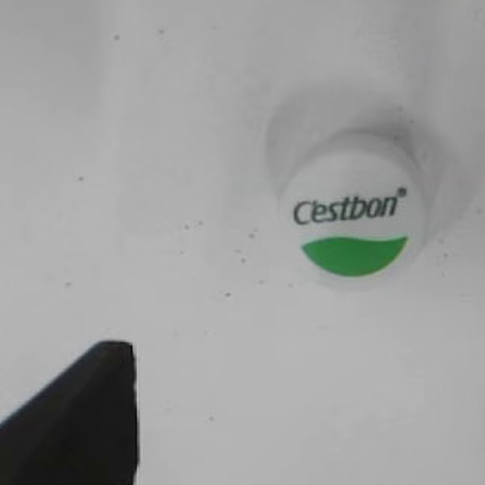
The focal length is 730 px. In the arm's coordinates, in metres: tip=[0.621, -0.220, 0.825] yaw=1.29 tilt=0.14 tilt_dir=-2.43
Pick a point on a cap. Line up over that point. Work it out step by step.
Cap: at (353, 213)
Spot straight below the gripper: (334, 315)
Offset right in the picture ≈ 0.004 m
Offset up in the picture ≈ 0.025 m
Picture right, in the arm's axes = (cos(yaw), sin(yaw)) = (cos(1.29), sin(1.29)) = (0.277, 0.961)
Picture up, in the arm's axes = (-sin(yaw), cos(yaw)) = (-0.961, 0.277)
Move = offset right × picture right + offset up × picture up = 0.004 × (0.277, 0.961) + 0.025 × (-0.961, 0.277) = (-0.023, 0.011) m
New position = tip + move = (0.621, -0.220) + (-0.023, 0.011) = (0.598, -0.209) m
Distance to move = √((-0.023)² + 0.011²) = 0.025 m
Lined up before moving (within 0.02 m)? 0.025 ≥ 0.02, so no
